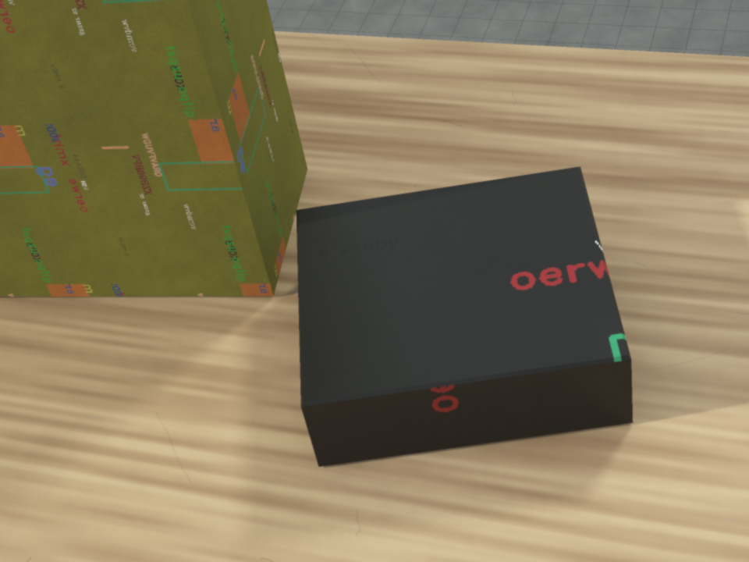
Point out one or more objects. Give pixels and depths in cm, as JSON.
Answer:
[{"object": "box", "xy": [457, 319], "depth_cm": 33.8}]

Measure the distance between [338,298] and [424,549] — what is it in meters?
0.070

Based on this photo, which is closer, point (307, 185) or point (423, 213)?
point (423, 213)

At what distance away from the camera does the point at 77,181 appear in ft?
1.207

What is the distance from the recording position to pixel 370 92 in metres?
0.455

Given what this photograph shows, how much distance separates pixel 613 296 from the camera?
0.336 meters

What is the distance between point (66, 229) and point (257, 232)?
5.6 cm

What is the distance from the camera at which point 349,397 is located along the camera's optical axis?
0.326 meters

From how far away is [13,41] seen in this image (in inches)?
13.22

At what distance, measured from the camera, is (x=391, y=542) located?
0.325 m

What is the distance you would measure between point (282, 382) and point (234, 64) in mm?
87

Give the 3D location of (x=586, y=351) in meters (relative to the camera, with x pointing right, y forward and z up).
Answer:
(0.051, 0.324, -0.017)

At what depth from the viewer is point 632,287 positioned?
37.2 cm

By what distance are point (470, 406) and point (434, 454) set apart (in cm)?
2.0

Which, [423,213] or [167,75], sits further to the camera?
[423,213]

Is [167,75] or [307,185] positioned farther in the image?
[307,185]

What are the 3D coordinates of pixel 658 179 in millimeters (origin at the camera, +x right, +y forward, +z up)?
(86, 402, 31)

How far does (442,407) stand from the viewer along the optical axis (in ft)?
1.082
